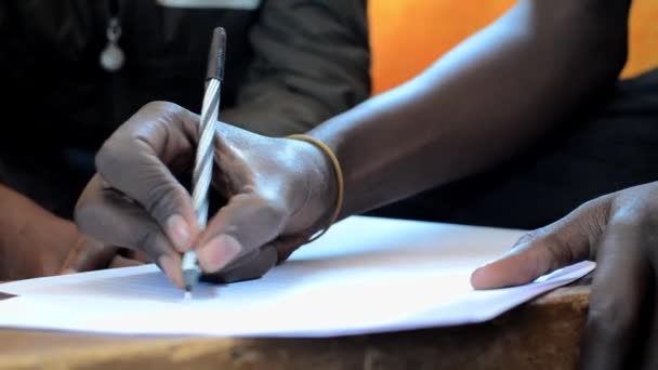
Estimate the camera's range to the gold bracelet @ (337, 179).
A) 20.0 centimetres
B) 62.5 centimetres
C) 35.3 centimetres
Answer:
B
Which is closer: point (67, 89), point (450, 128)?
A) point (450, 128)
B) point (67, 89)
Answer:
A
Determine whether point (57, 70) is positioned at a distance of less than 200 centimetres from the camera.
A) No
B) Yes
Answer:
B
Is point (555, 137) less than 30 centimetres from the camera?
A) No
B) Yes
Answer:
A
